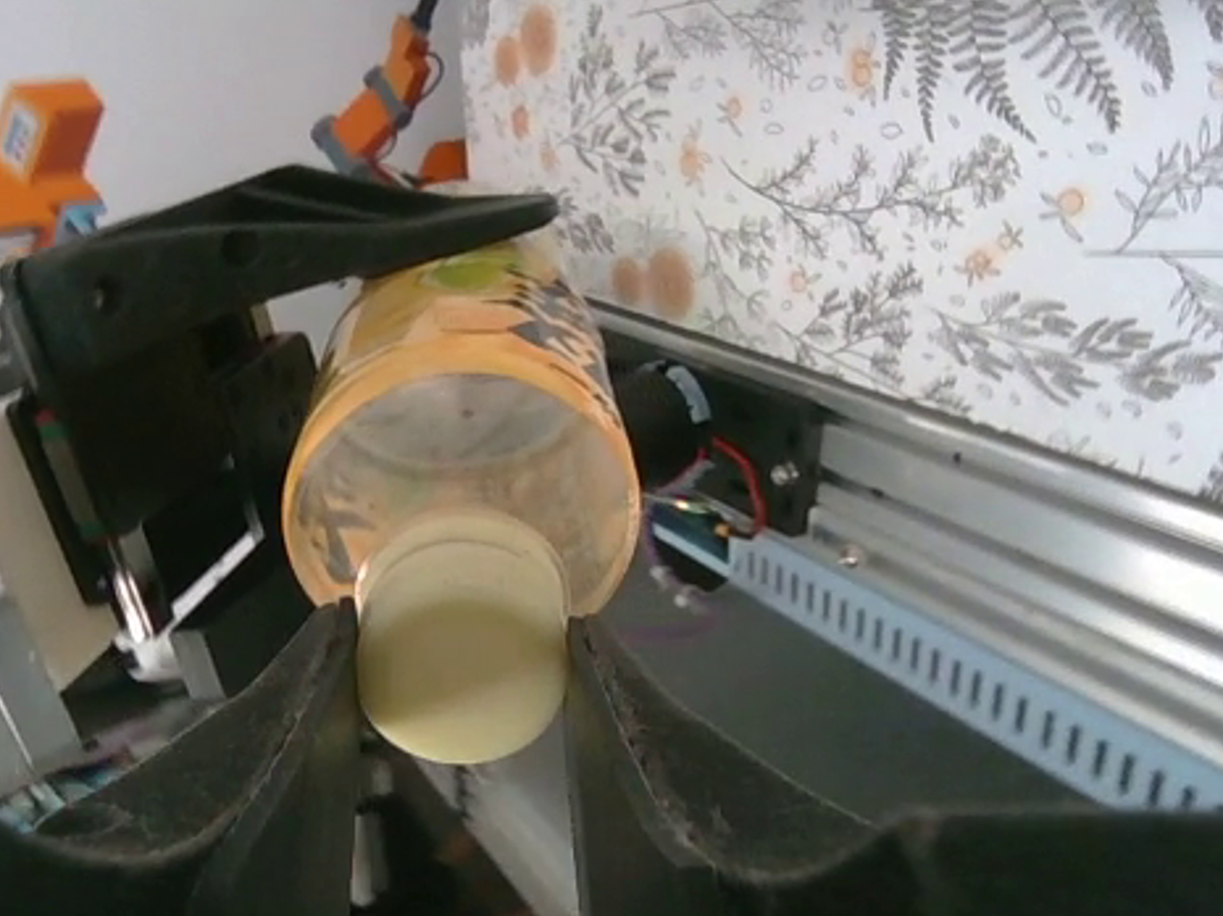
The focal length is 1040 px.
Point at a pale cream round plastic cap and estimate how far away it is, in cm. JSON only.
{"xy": [464, 672], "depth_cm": 14.0}
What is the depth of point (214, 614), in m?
0.232
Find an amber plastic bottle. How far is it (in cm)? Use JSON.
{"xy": [456, 435], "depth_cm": 17.0}
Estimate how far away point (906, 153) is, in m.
0.411
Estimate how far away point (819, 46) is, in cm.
43.5
